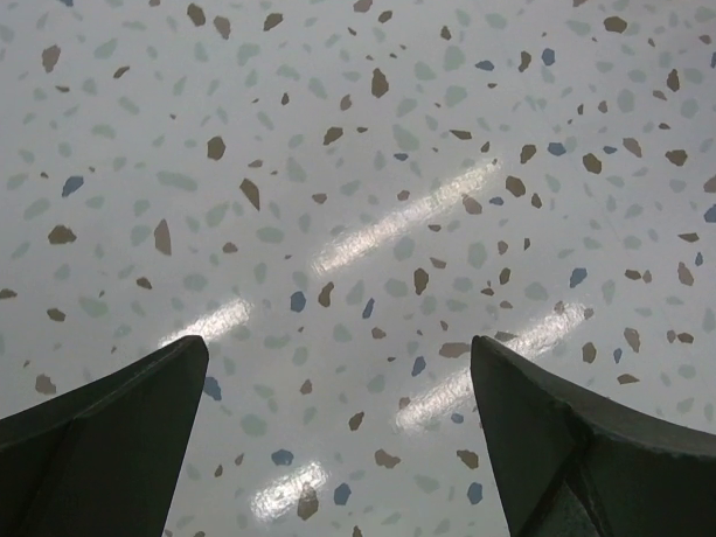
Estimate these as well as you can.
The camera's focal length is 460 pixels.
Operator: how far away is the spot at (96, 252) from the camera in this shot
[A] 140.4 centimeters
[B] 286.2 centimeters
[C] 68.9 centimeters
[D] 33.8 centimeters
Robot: D
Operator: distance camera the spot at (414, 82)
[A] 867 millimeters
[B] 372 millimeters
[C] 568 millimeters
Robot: B
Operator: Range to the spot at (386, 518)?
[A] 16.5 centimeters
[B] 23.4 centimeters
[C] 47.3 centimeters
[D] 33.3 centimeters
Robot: D
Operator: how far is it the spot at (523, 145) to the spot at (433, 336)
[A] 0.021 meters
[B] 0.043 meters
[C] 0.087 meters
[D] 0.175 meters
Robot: D
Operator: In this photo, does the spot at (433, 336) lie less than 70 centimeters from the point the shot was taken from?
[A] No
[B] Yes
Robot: B
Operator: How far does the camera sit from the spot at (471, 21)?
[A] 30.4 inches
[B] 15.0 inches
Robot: B
